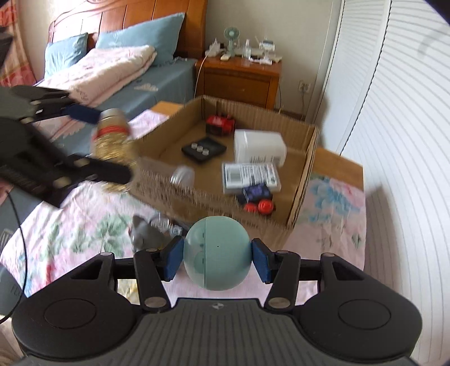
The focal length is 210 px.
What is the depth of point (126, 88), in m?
0.830
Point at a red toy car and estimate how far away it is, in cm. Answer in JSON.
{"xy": [220, 124], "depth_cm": 39.2}
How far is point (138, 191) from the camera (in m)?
0.294
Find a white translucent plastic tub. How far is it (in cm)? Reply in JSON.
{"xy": [259, 148], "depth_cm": 32.6}
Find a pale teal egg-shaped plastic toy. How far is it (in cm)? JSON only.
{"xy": [216, 253], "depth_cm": 12.9}
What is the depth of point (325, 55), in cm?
102.9
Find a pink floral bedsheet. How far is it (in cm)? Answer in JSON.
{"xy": [84, 225], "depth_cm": 28.7}
